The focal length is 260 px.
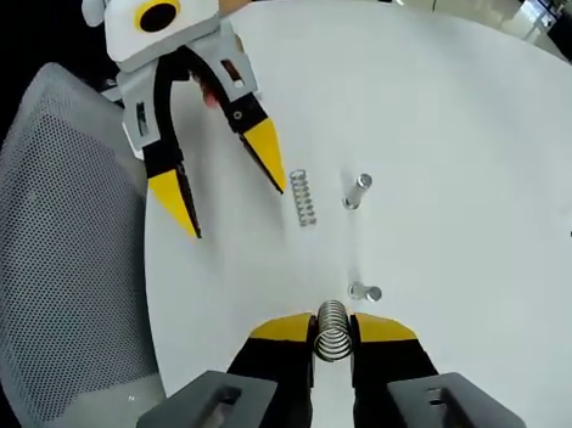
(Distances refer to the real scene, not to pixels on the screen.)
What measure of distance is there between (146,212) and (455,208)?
0.34 m

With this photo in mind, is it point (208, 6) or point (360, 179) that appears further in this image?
point (360, 179)

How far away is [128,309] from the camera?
0.757 feet

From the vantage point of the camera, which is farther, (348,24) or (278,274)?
(348,24)

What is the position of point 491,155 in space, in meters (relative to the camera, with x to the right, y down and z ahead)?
(0.261, -0.076, 0.249)

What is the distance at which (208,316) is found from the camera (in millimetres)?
222

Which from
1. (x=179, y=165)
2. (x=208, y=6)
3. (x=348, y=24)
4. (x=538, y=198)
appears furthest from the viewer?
(x=348, y=24)

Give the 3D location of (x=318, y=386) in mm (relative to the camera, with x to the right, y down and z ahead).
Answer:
(24, 159, 198)

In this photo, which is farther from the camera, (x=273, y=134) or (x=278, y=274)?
(x=278, y=274)

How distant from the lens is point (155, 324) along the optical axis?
0.730 feet

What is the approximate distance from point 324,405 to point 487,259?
22.9 centimetres

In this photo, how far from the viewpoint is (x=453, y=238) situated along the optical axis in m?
0.23

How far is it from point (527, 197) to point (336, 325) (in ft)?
1.07

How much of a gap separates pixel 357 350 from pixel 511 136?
0.38m

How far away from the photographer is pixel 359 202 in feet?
0.74

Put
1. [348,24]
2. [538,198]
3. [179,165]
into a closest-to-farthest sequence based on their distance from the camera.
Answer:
[179,165] < [538,198] < [348,24]

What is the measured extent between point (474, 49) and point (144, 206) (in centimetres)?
58.8

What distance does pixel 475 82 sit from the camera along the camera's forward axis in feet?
0.93

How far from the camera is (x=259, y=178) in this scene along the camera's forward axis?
256mm

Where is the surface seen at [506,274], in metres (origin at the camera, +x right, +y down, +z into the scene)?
(0.248, 0.074, 0.208)

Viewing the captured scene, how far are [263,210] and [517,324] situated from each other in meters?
0.32

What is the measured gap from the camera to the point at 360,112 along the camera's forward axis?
271mm

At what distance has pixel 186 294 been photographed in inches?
9.02
